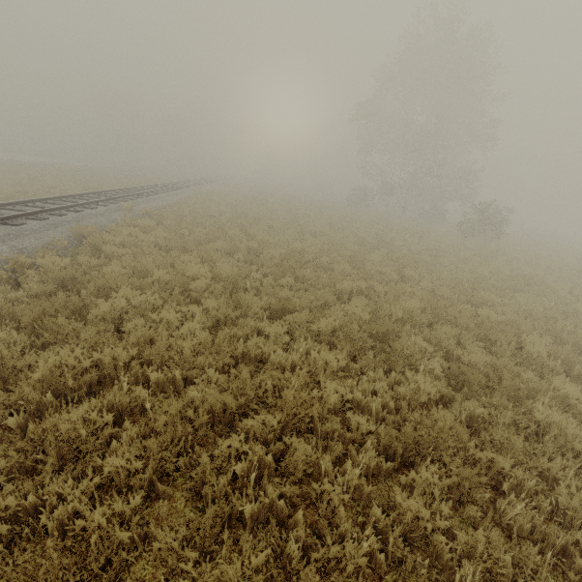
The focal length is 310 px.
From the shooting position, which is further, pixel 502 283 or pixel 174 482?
pixel 502 283

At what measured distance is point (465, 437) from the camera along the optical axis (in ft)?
13.1

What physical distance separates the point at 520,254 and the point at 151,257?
20454 mm

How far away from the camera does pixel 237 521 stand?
3177mm

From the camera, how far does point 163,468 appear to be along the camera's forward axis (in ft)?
11.0

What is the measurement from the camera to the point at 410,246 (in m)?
17.0

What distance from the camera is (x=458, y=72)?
2793 cm

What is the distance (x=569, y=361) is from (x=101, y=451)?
8.87 metres

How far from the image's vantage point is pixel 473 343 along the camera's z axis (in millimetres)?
6962

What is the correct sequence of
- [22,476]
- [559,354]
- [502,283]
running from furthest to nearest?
[502,283] > [559,354] > [22,476]

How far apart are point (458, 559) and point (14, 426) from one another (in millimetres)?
4919

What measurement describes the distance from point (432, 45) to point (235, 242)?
30.2 metres

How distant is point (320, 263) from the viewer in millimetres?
10809

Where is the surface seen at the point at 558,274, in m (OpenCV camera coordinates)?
(13.63, -0.88, 15.62)

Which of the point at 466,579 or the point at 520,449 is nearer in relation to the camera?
the point at 466,579

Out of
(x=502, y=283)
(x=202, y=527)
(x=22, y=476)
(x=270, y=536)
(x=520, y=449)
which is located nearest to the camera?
(x=202, y=527)

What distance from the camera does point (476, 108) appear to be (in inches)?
1260

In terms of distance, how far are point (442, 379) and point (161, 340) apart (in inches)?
203

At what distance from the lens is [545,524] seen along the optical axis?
11.7 ft

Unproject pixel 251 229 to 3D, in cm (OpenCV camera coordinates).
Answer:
(-182, -287, 1435)

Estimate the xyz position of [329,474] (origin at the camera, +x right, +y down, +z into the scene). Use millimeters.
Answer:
(435, 2077, 3551)

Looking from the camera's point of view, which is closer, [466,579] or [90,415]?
[466,579]
